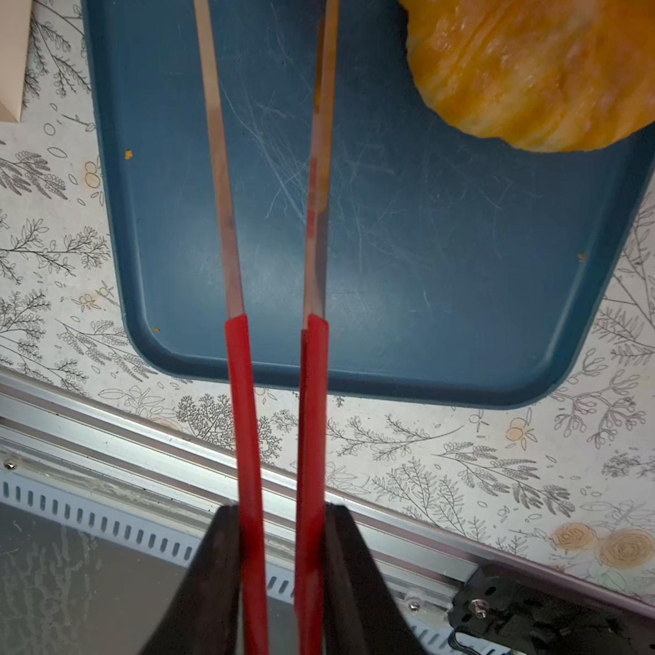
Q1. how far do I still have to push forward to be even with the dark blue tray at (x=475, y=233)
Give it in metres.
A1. 0.138 m

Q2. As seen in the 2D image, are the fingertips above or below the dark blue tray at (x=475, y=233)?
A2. below

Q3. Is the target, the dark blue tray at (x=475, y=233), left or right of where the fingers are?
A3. right

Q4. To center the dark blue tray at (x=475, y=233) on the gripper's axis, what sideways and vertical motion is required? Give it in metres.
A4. 0.109 m to the right, 0.040 m up

